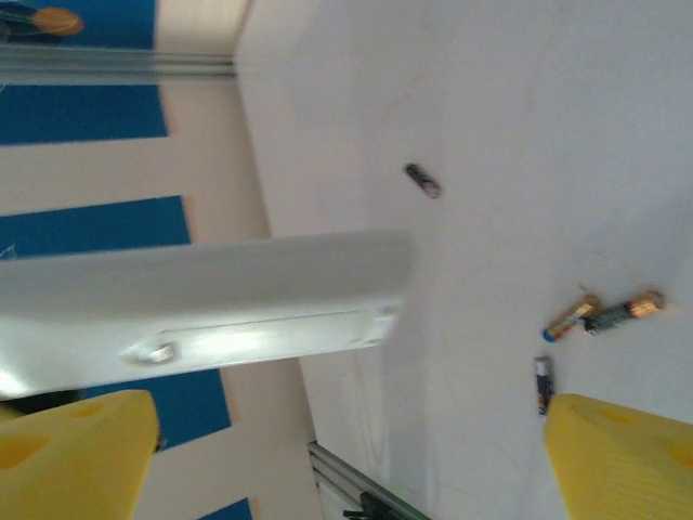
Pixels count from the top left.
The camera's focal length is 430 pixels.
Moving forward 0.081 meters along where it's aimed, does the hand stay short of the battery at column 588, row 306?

Yes

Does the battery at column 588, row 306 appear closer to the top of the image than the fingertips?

Yes

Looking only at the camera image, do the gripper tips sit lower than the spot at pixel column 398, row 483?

No

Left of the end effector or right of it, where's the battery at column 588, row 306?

Right

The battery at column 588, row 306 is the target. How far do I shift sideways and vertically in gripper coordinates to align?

0.138 meters right / 0.061 meters down

